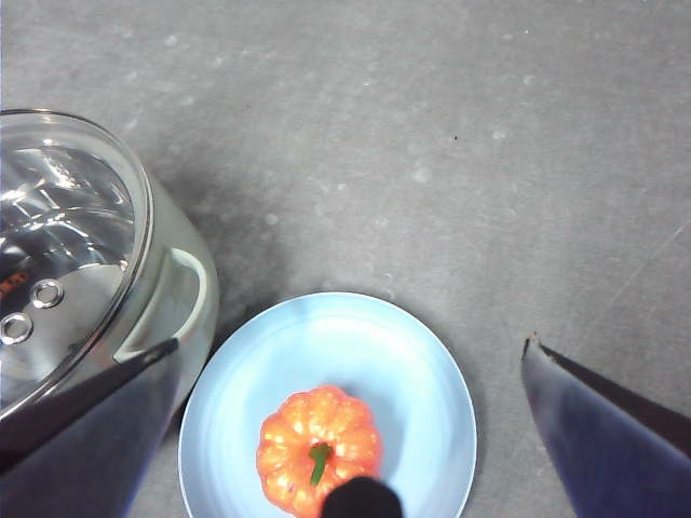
**Identify whichever of the plate @ (400,355) and the spot at pixel (412,233) lies farther from the camera. Tell me briefly.**
The spot at pixel (412,233) is further away.

**Compute the depth of the pumpkin @ (319,447) in camera coordinates. Tell me briefly.**
The depth is 287mm.

**Tell me the distance from the viewpoint to the dark grey tabletop @ (432,130). Tell me briefly.**
I'd say 481mm.

**Quick one: the spot at pixel (452,125) nearer the lens than the spot at pixel (326,16)? Write 1 for yes and 0 for no.**
1

**Tell which is farther away: the spot at pixel (379,490) or the spot at pixel (636,178). Tell me briefly.**
The spot at pixel (636,178).

